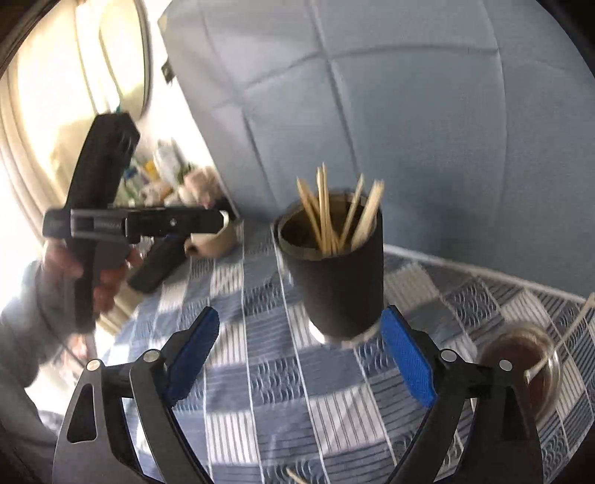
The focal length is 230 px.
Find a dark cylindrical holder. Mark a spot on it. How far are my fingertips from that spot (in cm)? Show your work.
Where the fingertips would meet: at (298, 310), depth ≈ 12.9 cm
Dark cylindrical holder: at (341, 288), depth ≈ 20.1 cm
Ahead = object depth - fingertip depth = 20.1 - 12.9 = 7.2 cm
Right of the fingertips ≈ 3.9 cm
Down from the fingertips ≈ 0.0 cm
Distance = sqrt(ahead^2 + right^2 + down^2) = sqrt(7.2^2 + 3.9^2 + 0.0^2) = 8.2 cm
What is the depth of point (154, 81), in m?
0.411
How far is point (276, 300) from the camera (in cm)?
36.0
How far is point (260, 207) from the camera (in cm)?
51.5
